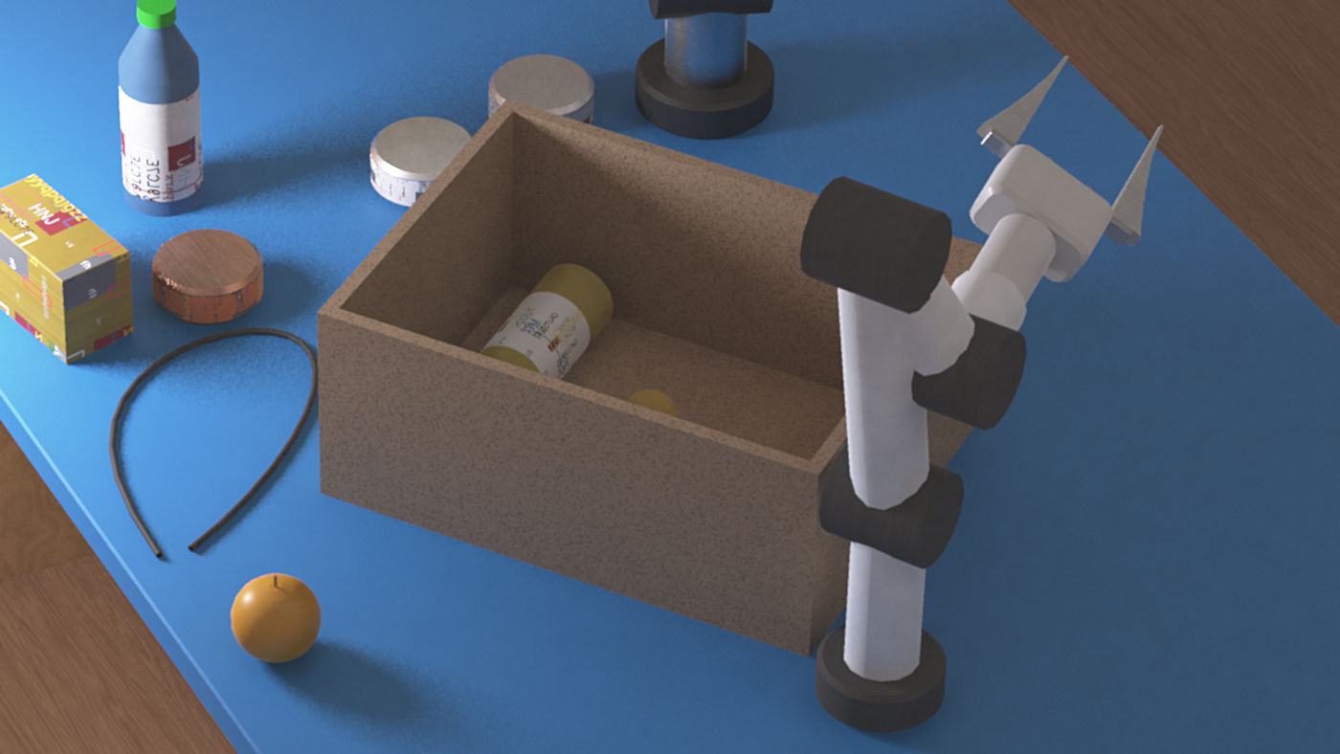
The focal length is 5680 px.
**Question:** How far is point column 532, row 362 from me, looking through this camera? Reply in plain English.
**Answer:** Depth: 14.0 feet.

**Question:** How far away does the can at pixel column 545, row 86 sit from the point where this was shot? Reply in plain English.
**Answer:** Around 15.0 feet.

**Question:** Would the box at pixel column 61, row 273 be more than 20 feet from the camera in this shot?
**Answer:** No.

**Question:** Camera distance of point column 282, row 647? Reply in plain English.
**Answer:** About 13.2 feet from the camera.

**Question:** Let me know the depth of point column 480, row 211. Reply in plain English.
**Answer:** 14.2 feet.

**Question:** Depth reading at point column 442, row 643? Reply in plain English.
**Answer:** I'd estimate 13.4 feet.

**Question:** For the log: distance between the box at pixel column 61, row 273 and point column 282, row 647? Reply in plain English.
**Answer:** Roughly 1.4 feet.

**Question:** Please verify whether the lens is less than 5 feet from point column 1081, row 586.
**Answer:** No.

